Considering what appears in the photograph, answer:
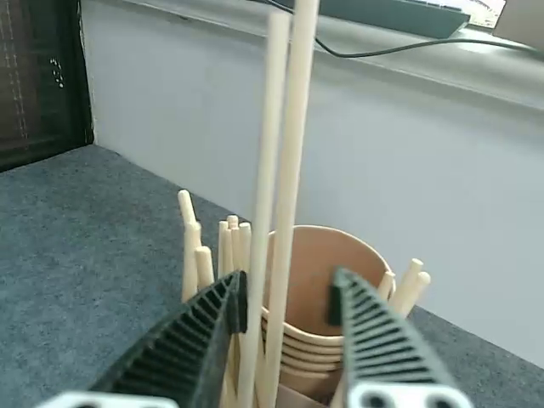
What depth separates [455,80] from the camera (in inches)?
14.25

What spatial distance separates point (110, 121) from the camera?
2.253 feet

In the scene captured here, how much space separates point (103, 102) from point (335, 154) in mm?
451

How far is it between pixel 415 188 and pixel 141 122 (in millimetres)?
454

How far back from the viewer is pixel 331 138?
0.46 meters

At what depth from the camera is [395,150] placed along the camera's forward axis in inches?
16.81

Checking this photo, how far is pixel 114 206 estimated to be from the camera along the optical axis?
0.62 m

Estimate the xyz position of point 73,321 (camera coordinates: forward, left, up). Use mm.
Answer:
(411, 226, -126)

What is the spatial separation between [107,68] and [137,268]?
0.35 m

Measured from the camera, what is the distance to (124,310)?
433mm

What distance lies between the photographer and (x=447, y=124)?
0.39 meters

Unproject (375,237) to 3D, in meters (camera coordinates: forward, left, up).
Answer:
(0.478, -0.112, -0.043)

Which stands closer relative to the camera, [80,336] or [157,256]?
[80,336]

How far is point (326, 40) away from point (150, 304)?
1.157 ft

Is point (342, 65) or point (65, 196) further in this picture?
point (65, 196)

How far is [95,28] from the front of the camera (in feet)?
2.03

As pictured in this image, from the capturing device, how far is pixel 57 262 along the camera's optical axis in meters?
0.49

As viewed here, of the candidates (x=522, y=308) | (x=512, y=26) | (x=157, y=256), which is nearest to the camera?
(x=512, y=26)

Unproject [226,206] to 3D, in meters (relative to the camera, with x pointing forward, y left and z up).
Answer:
(0.599, 0.092, -0.004)

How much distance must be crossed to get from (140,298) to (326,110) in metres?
0.31

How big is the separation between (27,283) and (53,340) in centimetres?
10.2

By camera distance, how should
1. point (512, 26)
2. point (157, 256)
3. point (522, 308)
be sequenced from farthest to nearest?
point (157, 256) > point (522, 308) > point (512, 26)
